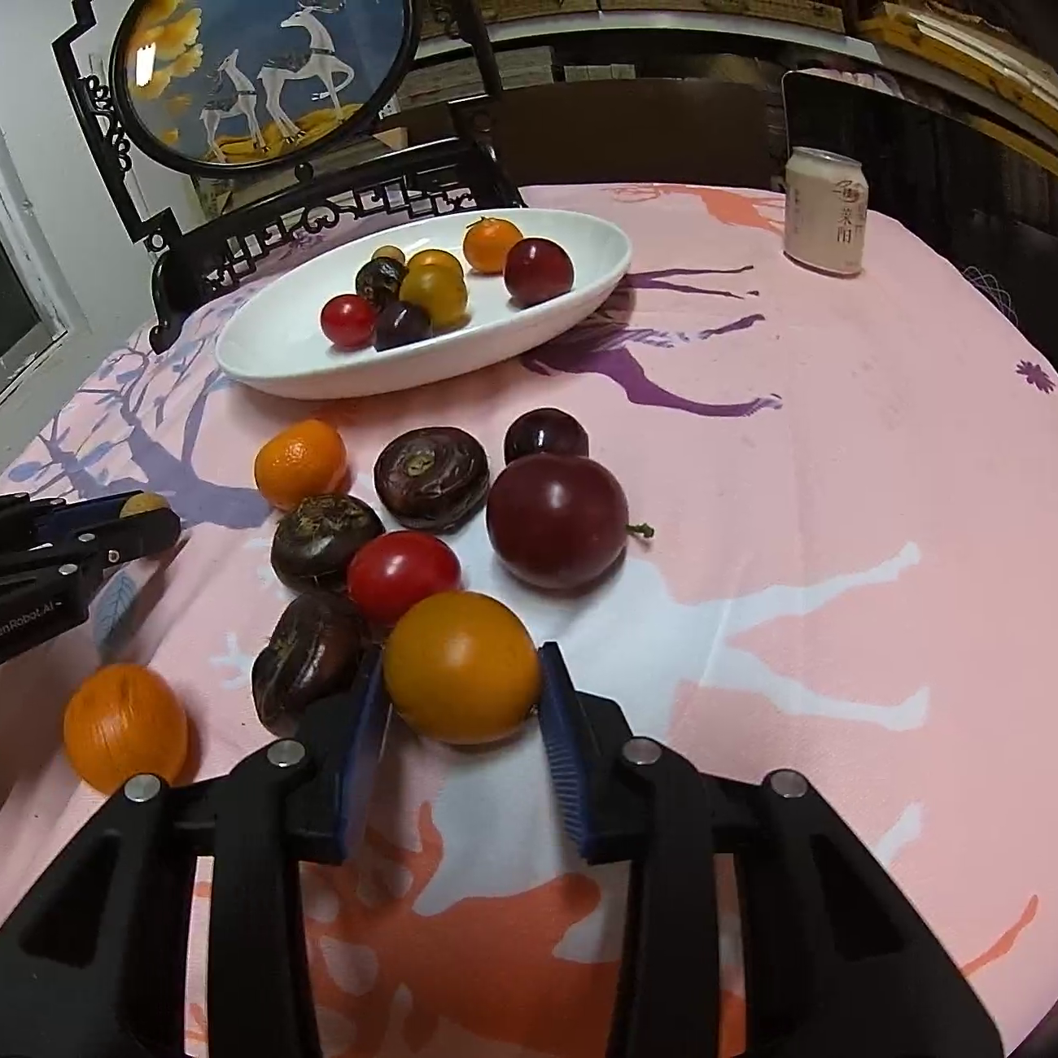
- Applying a synthetic depth-of-field filter focused right near the lens, which would lose less detail, the orange-yellow tomato @ [461, 670] or the dark purple fruit @ [547, 427]?
- The orange-yellow tomato.
- Would an on-camera flash light the orange-yellow tomato @ [461, 670] more strongly than the dark purple fruit @ [547, 427]?
- Yes.
